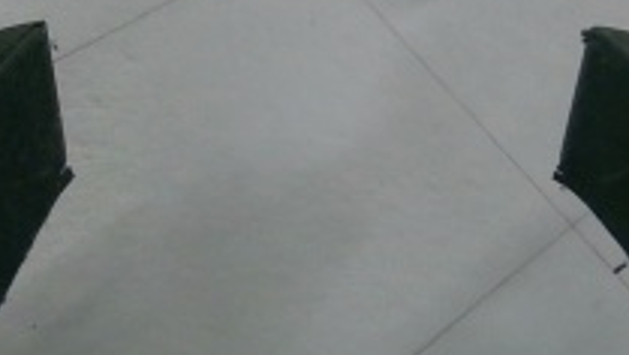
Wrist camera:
Comparing the spot at pixel x=76, y=305 with the spot at pixel x=531, y=136, the object at greater depth is the spot at pixel x=531, y=136.
The distance separating the spot at pixel x=395, y=245 and the spot at pixel x=46, y=160 is roughly 7.0 cm.
Measured from the camera, the spot at pixel x=395, y=245 is 13.3 cm away.
Of the two, the spot at pixel x=49, y=260 and the spot at pixel x=46, y=160, the one nearest the camera is the spot at pixel x=46, y=160.
From where the picture was taken, the spot at pixel x=191, y=194 is about 13.1 cm away.
From the lens, the spot at pixel x=173, y=191 is about 13.1 cm away.
